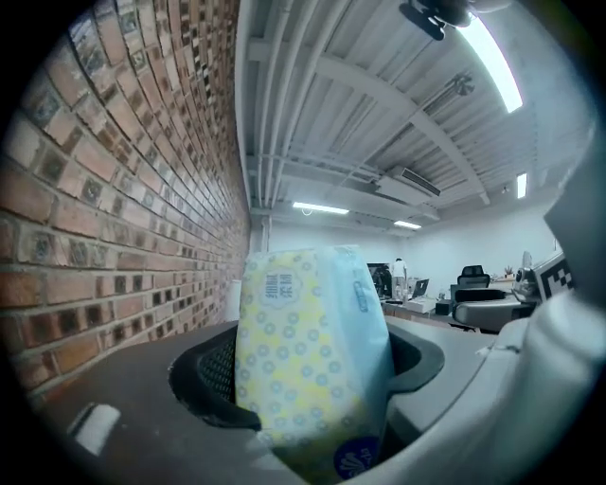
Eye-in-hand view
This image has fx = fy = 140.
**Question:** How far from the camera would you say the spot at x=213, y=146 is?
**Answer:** From where the picture was taken, the spot at x=213, y=146 is about 0.672 metres away.

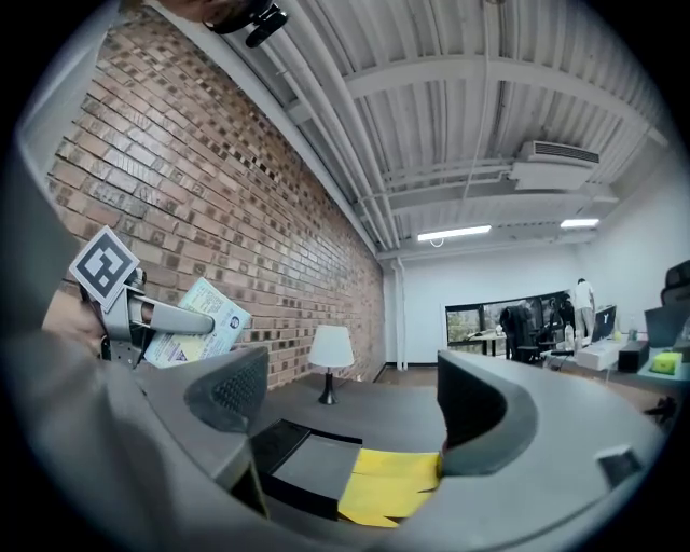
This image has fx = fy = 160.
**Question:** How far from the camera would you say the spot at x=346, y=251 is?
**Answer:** From where the picture was taken, the spot at x=346, y=251 is about 1.875 metres away.

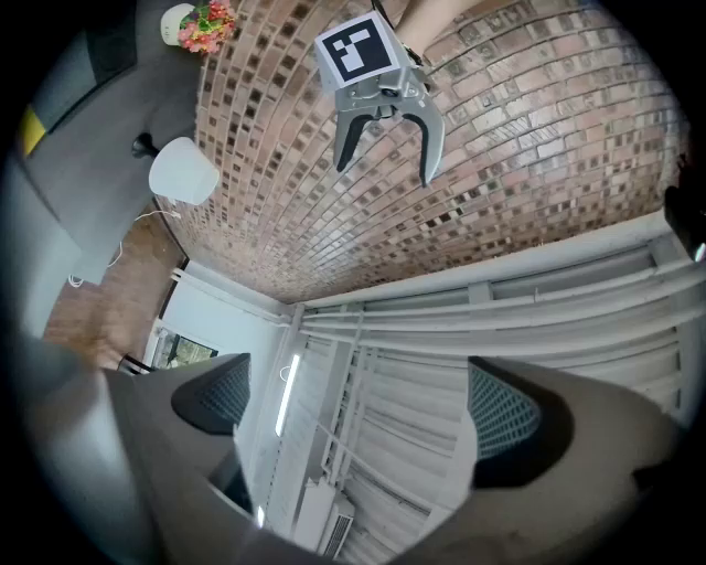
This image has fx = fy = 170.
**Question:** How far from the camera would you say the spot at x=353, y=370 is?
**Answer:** From where the picture was taken, the spot at x=353, y=370 is about 2.004 metres away.

